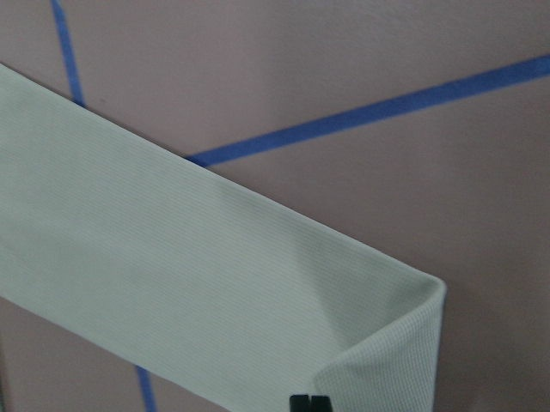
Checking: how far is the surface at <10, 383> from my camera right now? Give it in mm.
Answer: about 333 millimeters
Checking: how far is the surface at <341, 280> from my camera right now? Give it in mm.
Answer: about 234 millimeters
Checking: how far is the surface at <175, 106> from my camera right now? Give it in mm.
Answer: about 260 millimeters
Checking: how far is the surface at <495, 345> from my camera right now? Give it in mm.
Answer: about 211 millimeters
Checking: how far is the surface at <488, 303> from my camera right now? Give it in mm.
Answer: about 211 millimeters
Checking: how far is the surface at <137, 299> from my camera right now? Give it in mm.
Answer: about 283 millimeters
